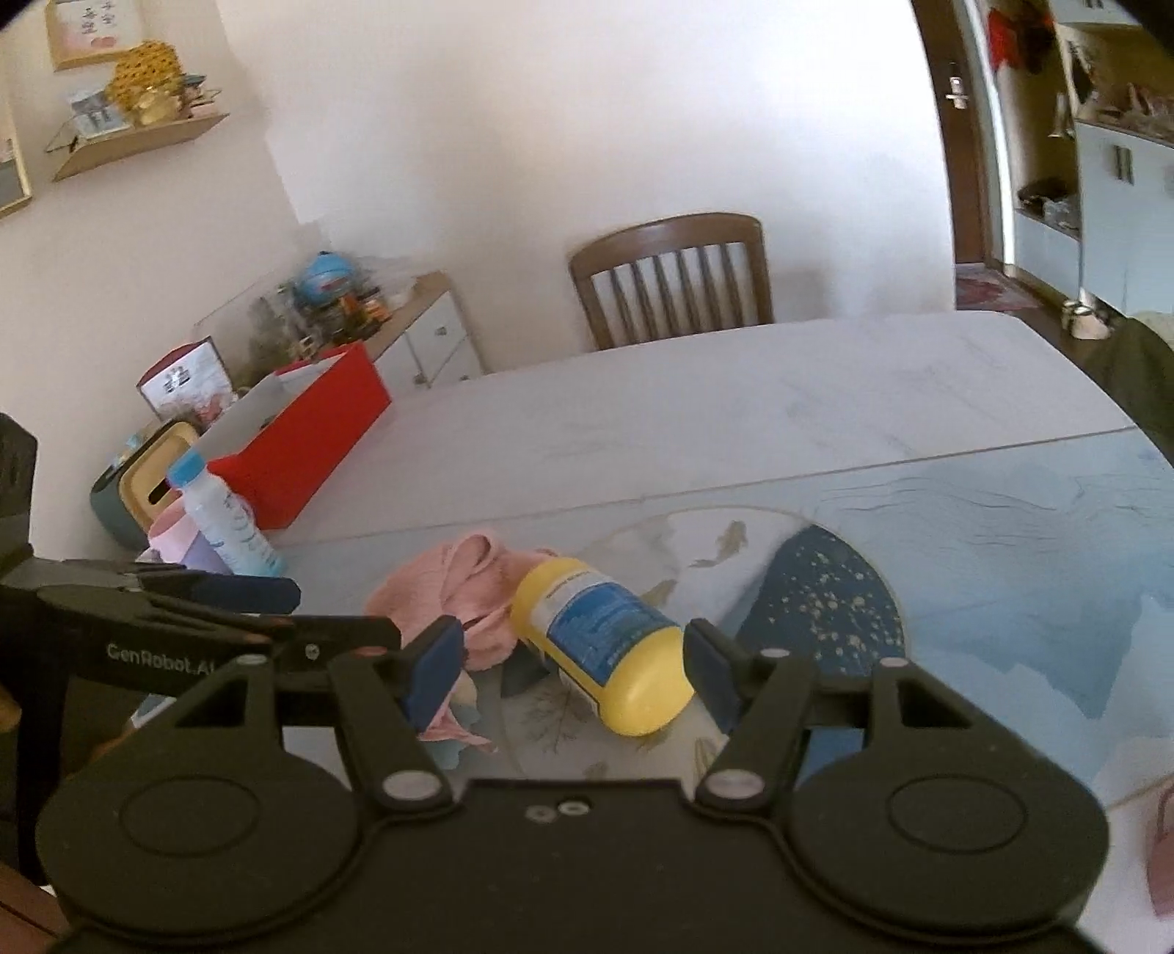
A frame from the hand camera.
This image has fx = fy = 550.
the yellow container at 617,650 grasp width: 5.5 cm
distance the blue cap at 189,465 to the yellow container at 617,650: 42.6 cm
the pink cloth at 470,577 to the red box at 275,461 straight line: 39.6 cm
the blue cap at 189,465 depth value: 41.5 cm
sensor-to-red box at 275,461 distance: 56.5 cm
